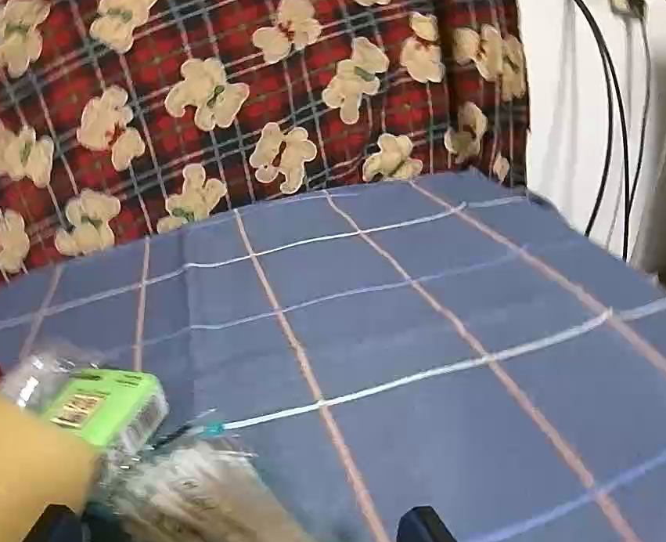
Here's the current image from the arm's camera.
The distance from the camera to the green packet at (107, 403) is 188 millimeters.
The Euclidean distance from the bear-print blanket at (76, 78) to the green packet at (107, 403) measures 330 millimeters.
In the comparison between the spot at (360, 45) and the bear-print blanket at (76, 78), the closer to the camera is the bear-print blanket at (76, 78).
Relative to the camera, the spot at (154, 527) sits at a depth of 132 millimeters.
